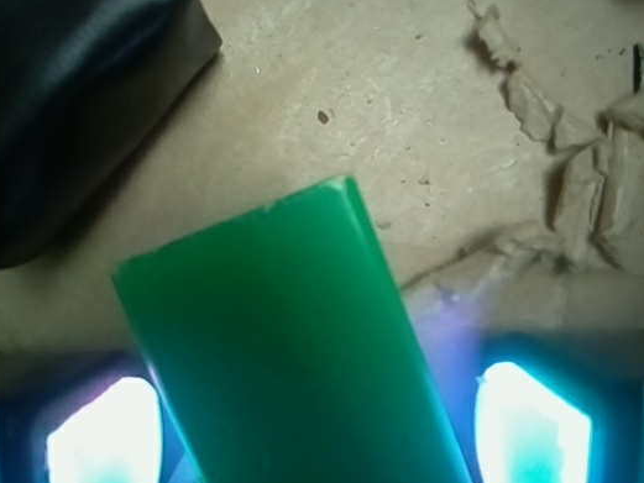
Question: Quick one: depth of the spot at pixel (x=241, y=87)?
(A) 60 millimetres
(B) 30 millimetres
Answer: A

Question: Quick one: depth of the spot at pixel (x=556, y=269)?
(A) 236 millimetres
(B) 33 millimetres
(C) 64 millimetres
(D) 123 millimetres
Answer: C

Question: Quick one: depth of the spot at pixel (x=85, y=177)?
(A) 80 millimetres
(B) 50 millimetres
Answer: B

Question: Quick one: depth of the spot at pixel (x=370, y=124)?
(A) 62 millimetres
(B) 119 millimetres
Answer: A

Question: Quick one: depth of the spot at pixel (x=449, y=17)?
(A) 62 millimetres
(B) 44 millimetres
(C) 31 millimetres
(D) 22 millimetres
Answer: A

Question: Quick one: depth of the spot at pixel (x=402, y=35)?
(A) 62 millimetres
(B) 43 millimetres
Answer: A

